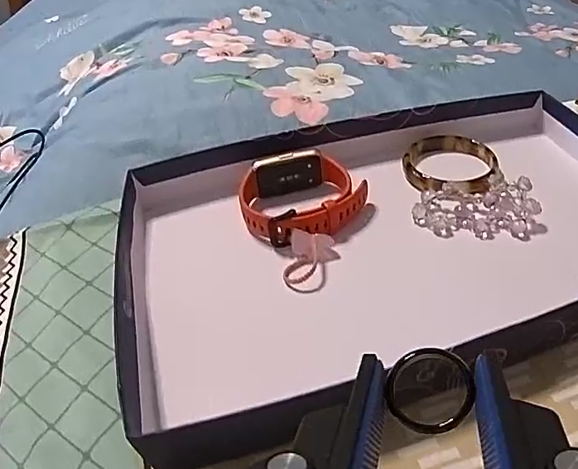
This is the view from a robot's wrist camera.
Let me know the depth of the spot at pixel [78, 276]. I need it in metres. Looks like 0.284 metres.
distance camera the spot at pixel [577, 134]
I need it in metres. Maybe 0.305 metres.
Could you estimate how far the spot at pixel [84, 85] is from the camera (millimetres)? Maybe 678 millimetres.
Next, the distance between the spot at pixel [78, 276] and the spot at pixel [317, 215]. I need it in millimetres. I'd say 146 millimetres.
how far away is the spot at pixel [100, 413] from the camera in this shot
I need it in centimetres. Maybe 21.0 centimetres.
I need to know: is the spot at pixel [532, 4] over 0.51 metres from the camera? Yep
